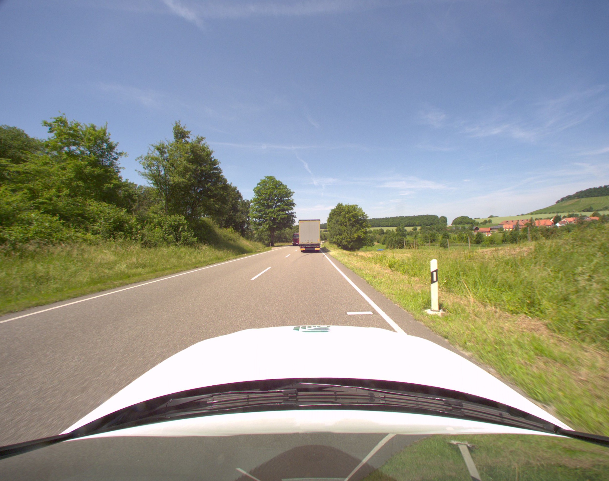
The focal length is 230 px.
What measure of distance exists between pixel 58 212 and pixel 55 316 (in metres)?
14.6

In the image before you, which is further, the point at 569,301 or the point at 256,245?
the point at 256,245

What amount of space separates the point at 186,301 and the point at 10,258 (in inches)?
336

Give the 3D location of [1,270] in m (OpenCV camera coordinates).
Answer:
(-10.74, 1.08, 7.97)

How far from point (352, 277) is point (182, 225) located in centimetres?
1937

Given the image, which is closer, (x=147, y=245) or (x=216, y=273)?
(x=216, y=273)

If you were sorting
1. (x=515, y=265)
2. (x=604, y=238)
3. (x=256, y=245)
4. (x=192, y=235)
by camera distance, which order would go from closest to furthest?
1. (x=604, y=238)
2. (x=515, y=265)
3. (x=192, y=235)
4. (x=256, y=245)

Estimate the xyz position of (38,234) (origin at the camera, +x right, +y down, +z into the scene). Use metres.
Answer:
(-12.59, -0.19, 10.60)

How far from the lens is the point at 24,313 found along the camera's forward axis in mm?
4935

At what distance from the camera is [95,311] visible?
16.5 ft

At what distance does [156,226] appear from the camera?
837 inches

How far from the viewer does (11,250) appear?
28.5ft

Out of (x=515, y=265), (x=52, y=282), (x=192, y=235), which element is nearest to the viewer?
(x=515, y=265)

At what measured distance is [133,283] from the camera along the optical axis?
27.5ft

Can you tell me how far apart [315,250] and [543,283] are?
74.1 feet

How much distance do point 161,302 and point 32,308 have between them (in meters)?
2.89

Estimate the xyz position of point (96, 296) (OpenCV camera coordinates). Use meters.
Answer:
(-5.98, 1.61, 6.41)

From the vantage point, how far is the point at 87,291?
22.4 ft

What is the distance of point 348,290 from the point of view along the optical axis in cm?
670

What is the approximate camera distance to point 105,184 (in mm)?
19337

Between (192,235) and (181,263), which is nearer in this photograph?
(181,263)

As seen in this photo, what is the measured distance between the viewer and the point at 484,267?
5986 mm

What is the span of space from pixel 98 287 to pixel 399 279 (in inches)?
394
